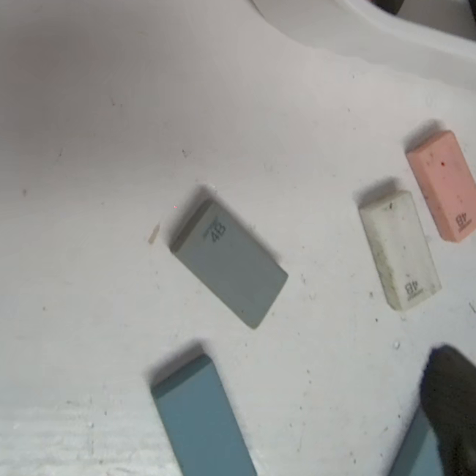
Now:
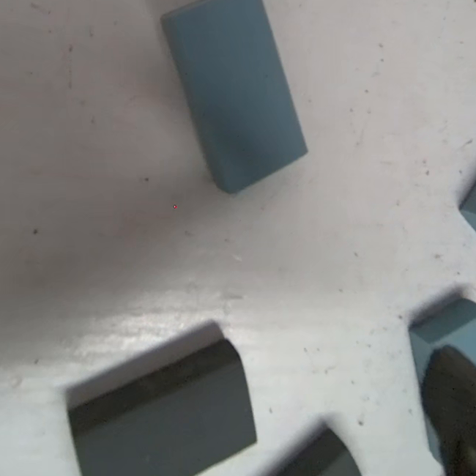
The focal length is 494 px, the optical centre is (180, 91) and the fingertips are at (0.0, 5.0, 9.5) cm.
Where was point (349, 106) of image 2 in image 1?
[288, 422]
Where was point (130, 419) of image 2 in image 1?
out of view
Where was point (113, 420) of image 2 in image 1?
out of view
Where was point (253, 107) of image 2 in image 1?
[216, 451]
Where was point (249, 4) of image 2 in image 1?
[208, 376]
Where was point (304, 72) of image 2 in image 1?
[253, 405]
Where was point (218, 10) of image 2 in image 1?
[188, 388]
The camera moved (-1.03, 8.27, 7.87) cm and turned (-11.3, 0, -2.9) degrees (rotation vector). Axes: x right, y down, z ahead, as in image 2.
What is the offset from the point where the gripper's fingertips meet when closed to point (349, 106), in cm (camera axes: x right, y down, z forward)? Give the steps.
In image 1: (288, 422)
Lens distortion: small, but non-square pixels can throw off triangulation
Depth by eye ≈ 14.4 cm
Right of the camera = (x - centre x) * depth / focal length = (349 - 180) * 14.4 / 494 = 4.9 cm
Down from the camera = (y - centre y) * depth / focal length = (106 - 91) * 14.4 / 494 = 0.4 cm
From the fingertips = (right, down, depth) - fingertips = (4.9, 0.4, 14.4) - (0.0, 5.0, 9.5) = (4.9, -4.6, 4.9) cm
Between the fingers? no
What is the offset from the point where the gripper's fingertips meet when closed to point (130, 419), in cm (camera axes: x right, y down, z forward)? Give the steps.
In image 1: out of view, so can't triangulate
Depth by eye ≈ 11.7 cm
Right of the camera ≈ -1.2 cm
Down from the camera ≈ 7.3 cm
From the fingertips = (right, down, depth) - fingertips = (-1.2, 7.3, 11.7) - (0.0, 5.0, 9.5) = (-1.2, 2.3, 2.2) cm
Between the fingers? no
